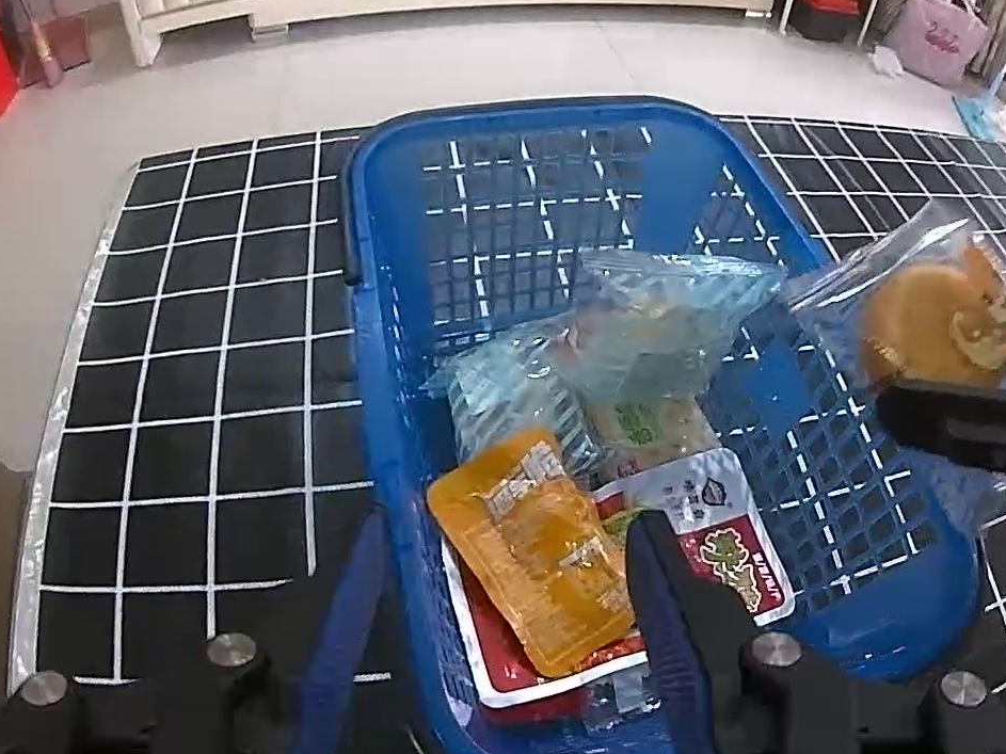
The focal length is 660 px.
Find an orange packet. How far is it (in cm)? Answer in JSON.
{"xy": [510, 511], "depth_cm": 25.2}
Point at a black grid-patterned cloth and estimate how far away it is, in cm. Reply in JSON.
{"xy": [208, 472], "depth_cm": 30.3}
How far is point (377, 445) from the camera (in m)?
0.18
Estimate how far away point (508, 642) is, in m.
0.23
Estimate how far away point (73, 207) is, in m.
1.04
